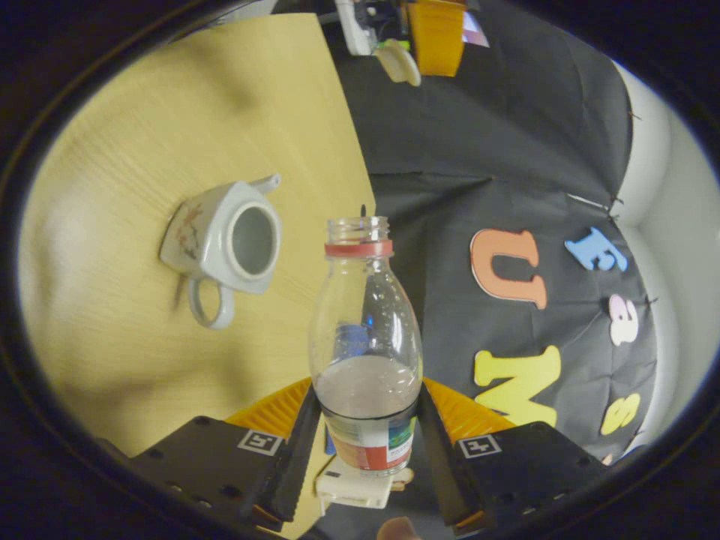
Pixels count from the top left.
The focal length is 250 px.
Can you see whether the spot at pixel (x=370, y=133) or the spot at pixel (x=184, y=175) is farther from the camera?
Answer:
spot at pixel (x=370, y=133)
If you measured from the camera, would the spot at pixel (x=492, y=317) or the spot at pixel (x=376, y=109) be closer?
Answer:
spot at pixel (x=492, y=317)
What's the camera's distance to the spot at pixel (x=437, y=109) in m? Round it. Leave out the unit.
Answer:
0.71
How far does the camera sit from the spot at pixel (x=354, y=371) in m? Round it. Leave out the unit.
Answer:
0.09
